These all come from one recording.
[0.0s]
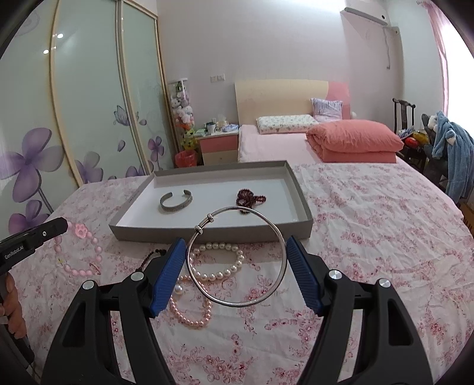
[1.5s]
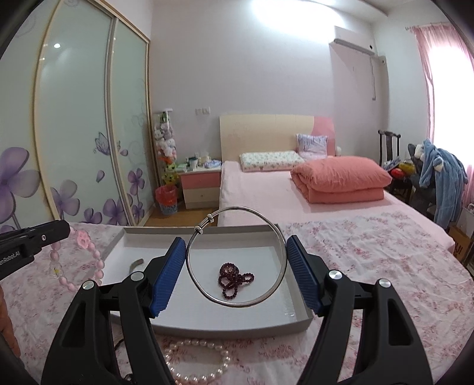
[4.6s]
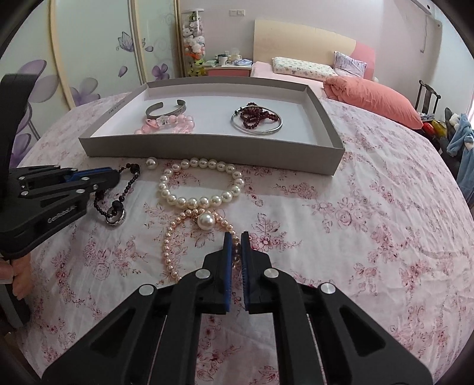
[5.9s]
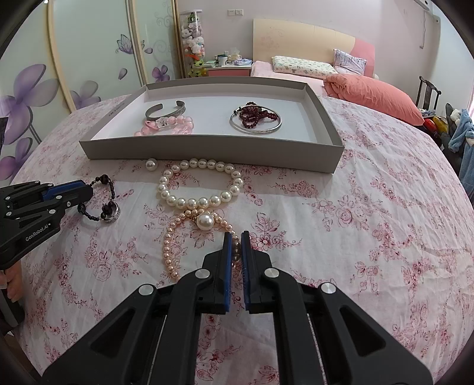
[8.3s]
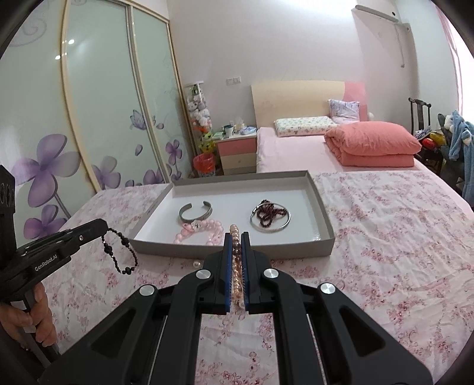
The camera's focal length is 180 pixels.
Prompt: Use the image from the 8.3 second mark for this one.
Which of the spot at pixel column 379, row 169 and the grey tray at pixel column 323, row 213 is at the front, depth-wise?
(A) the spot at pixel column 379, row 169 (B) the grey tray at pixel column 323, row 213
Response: B

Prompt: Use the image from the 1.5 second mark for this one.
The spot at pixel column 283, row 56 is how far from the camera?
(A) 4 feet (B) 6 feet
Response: B

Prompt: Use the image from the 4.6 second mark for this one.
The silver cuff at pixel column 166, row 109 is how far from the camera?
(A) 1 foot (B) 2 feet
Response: A

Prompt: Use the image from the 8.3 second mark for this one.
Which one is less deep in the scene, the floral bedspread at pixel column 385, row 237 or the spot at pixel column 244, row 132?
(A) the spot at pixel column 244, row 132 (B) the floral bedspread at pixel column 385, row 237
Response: B

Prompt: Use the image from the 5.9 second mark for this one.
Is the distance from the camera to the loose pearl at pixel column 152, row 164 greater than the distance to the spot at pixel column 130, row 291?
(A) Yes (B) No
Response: A

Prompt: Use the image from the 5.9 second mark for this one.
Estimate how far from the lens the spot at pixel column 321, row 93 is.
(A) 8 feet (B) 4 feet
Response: B

